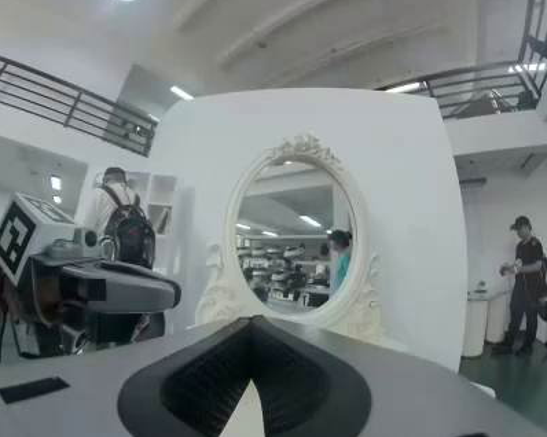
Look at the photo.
- What's the z-distance of the point at (220, 263) from the camera? Round it. Answer in a sentence.
- Along the camera's viewing axis, the point at (220, 263) is 0.6 m out.
- What's the z-distance of the point at (237, 242) from the camera? Round it. Answer in a sentence.
- Along the camera's viewing axis, the point at (237, 242) is 0.7 m out.
- What's the z-distance of the point at (349, 129) from the camera? Round it. Answer in a sentence.
- Along the camera's viewing axis, the point at (349, 129) is 1.2 m out.
- What's the z-distance of the point at (95, 154) from the camera? Round it. Answer in a sentence.
- Along the camera's viewing axis, the point at (95, 154) is 2.4 m out.
- What's the z-distance of the point at (101, 114) from the camera? Round it. Answer in a sentence.
- Along the camera's viewing axis, the point at (101, 114) is 2.5 m out.
